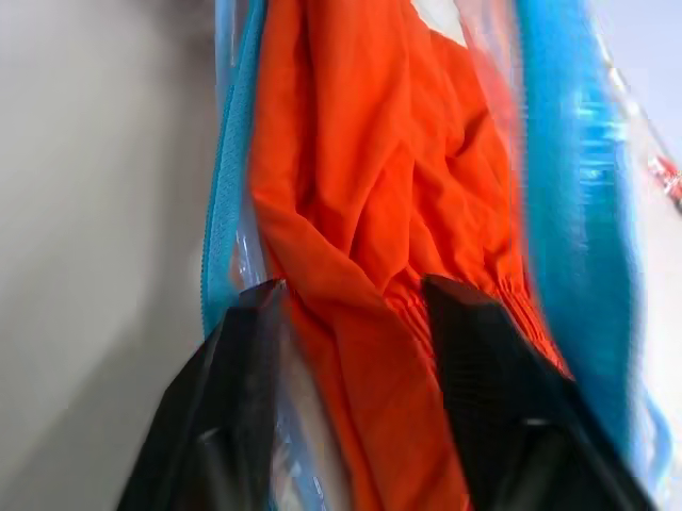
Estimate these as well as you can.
Question: Under 6 cm from the camera, the bright orange cloth located at (362, 191)?
Answer: no

Question: What's the camera's distance to point (617, 367), in centimeters?
Answer: 6.6 cm

Question: How far into the scene is point (395, 202), counting from the camera, in centimeters?
Answer: 13.1 cm

Question: Using depth, how far is point (617, 367) from the bright orange cloth located at (362, 191), in centimeters?
Answer: 7.4 cm

Question: Is point (586, 416) at less than 15 cm from the camera?
Answer: yes

